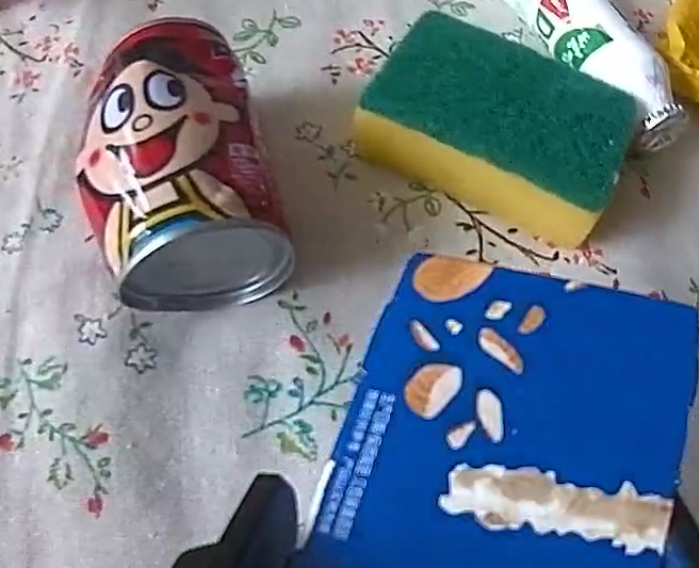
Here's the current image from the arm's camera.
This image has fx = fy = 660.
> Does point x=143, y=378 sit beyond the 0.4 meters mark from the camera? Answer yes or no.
no
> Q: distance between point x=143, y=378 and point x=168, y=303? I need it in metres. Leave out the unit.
0.023
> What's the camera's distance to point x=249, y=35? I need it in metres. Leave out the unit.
0.258
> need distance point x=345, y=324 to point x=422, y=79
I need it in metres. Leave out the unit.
0.085
